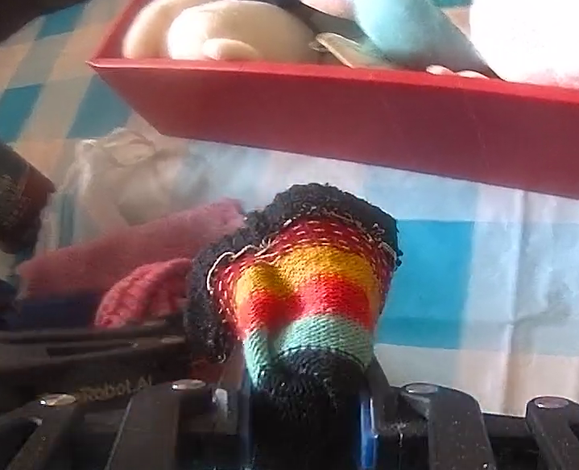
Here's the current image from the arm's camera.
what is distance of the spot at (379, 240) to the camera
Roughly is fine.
0.14 m.
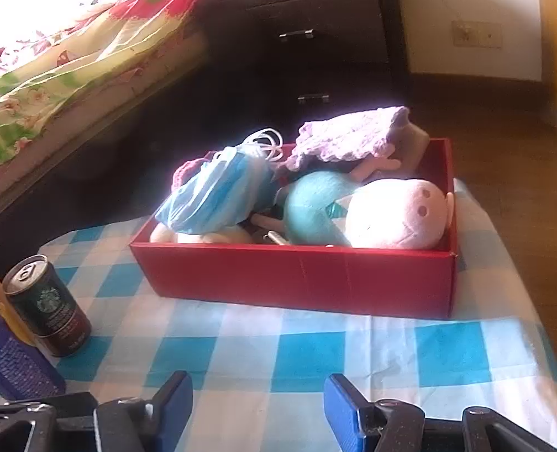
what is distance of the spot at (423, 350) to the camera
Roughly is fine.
0.29 m.
